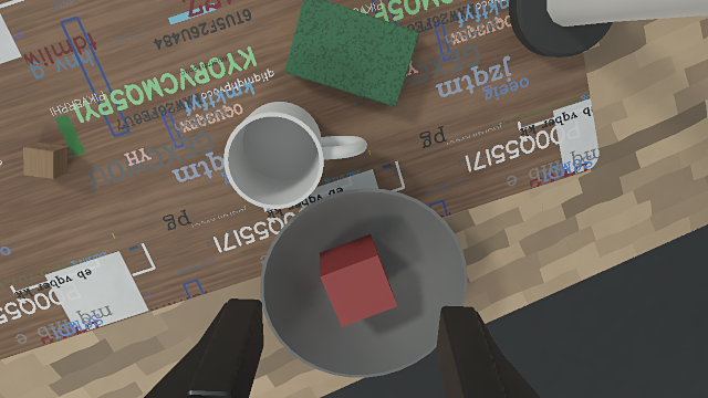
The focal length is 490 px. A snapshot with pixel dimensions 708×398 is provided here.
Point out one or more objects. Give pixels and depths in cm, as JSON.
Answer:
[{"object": "cube", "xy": [355, 280], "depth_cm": 42.2}, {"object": "sponge", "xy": [351, 51], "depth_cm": 39.9}, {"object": "block", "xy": [45, 160], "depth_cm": 40.4}, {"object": "bowl", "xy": [408, 265], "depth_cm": 47.9}, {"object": "mug", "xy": [281, 155], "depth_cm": 43.9}]

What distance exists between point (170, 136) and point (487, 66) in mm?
289

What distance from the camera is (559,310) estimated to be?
55.74 inches

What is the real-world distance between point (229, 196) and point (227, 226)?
0.030 meters

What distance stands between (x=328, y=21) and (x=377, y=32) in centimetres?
4.1

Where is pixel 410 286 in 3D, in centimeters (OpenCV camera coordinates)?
(5.6, 8.7, 48.1)

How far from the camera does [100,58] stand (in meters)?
0.408

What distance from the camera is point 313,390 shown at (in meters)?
0.518

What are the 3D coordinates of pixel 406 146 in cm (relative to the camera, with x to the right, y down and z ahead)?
(4.9, -4.9, 45.1)

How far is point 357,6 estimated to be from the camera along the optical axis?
41.3 centimetres

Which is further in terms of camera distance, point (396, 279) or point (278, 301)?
point (396, 279)

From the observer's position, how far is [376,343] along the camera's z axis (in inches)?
18.72

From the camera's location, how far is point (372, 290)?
42.6cm

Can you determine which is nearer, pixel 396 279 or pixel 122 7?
pixel 122 7

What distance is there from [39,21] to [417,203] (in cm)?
34.5

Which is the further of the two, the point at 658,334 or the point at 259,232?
the point at 658,334

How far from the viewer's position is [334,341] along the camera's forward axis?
472 mm

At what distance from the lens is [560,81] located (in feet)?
1.460
